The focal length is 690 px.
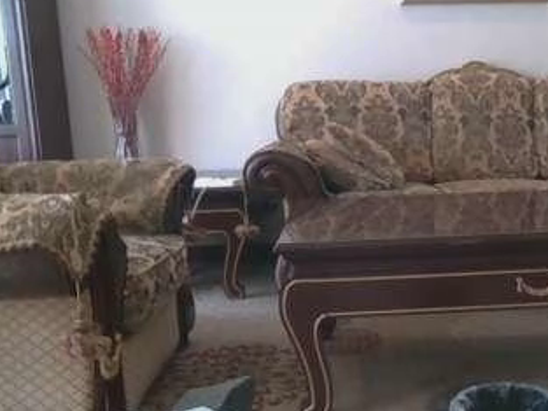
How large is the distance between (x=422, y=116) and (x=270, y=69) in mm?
869

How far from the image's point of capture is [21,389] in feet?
5.33

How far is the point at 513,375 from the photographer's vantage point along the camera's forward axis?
2037 millimetres

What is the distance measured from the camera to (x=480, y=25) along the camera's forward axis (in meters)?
3.61

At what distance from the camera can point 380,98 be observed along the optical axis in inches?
134.87

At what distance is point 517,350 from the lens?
87.91 inches

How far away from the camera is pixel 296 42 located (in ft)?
12.19

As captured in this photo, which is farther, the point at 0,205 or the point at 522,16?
the point at 522,16

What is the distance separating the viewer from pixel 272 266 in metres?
3.35

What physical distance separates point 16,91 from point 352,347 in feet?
6.81

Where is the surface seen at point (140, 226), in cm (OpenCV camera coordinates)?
(-41.7, 7.0, 230.0)

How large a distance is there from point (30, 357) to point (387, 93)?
231.0 cm

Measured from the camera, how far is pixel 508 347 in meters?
2.26

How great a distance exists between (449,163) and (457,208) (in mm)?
1330

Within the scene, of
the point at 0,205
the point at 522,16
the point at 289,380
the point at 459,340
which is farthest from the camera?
the point at 522,16

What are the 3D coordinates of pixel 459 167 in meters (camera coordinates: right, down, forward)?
(0.929, -0.194, 3.375)

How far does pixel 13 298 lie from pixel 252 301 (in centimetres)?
158.7

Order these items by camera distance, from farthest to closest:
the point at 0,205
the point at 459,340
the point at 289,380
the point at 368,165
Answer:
the point at 368,165 > the point at 459,340 > the point at 289,380 > the point at 0,205

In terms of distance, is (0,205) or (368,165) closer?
(0,205)

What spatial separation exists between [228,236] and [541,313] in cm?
133.7

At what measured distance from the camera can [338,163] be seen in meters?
2.96

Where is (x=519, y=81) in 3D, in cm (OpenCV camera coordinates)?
(125.2, -63.9, 341.2)

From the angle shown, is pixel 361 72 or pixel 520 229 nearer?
pixel 520 229
